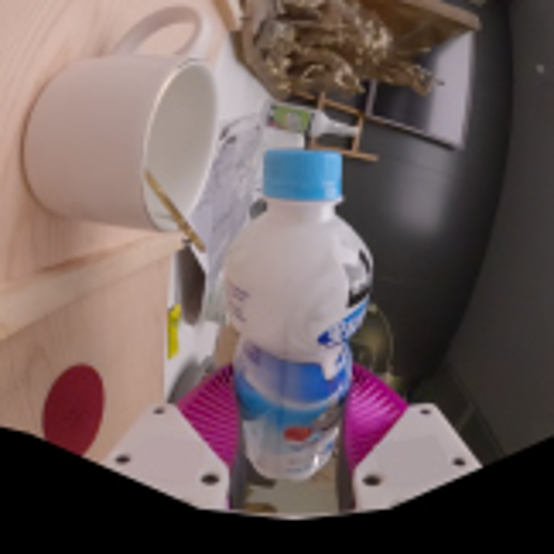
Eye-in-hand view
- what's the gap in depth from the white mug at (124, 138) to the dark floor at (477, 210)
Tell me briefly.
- Estimated 7 feet.
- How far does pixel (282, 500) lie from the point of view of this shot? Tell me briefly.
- The camera is 10 feet from pixel (282, 500).
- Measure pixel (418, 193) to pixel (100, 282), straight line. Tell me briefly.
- They're about 8 feet apart.
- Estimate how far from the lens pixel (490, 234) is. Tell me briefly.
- I'd say 7 feet.
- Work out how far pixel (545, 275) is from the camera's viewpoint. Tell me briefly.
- Looks like 5 feet.
